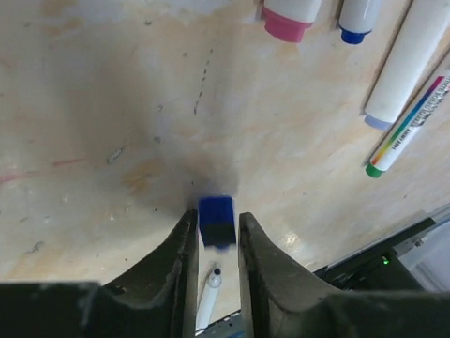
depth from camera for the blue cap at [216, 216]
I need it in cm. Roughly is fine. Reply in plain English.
The estimated depth of the blue cap at [216, 216] from the camera is 14 centimeters.
